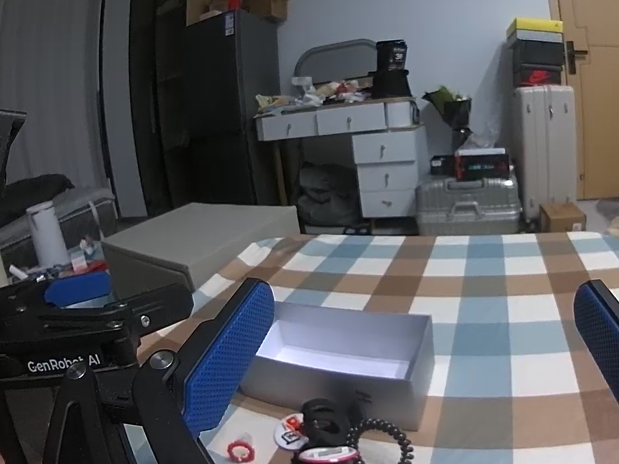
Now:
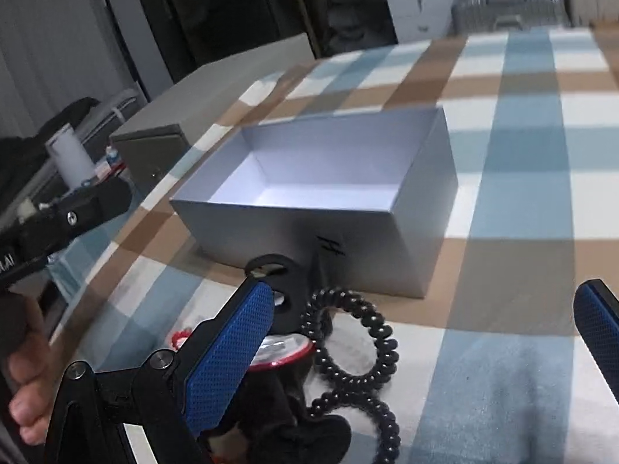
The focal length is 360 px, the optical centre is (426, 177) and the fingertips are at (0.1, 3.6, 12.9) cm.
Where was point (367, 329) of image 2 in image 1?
[397, 441]
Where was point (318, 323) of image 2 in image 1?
[357, 440]
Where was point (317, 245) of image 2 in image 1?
[354, 396]
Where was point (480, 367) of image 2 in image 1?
out of view
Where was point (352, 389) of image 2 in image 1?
out of view
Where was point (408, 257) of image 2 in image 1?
[414, 406]
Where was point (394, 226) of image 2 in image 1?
[410, 388]
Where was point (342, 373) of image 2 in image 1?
out of view
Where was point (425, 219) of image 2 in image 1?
[420, 384]
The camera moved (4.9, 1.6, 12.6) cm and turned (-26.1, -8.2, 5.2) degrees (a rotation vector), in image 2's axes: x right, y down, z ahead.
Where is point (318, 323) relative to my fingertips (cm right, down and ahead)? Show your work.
Match in image 1: (357, 440)
Lens distortion: significant, but it mostly cancels in the depth
Corrected for the turn = (357, 440) rotated by (26.1, 8.2, -5.2) degrees = (430, 241)
Parallax in x = 430 - 318 = 112 px
Pixels from centre = 430 - 426 = 4 px
Depth = (focal length * move right - pixels from centre * move ahead) / parallax = (360 * 4.9 - 4 * 12.6) / 112 = (1764 - 50.4) / 112 = 1713.6 / 112 = 15.3 cm
Right of the camera ≈ -5.0 cm
Down from the camera ≈ 6.8 cm
Offset = (right, down, depth) - fingertips = (-5.0, 6.8, 15.3) - (0.1, 3.6, 12.9) = (-5.1, 3.2, 2.4) cm
Is that point where the fingertips would close? no
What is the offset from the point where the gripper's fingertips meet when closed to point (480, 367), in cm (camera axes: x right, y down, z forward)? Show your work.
Match in image 1: out of view, so can't triangulate
Estimated depth ≈ 14.7 cm
Right of the camera ≈ 2.5 cm
Down from the camera ≈ 8.7 cm
Offset = (right, down, depth) - fingertips = (2.5, 8.7, 14.7) - (0.1, 3.6, 12.9) = (2.4, 5.1, 1.8) cm
Is that point where the fingertips would close? no
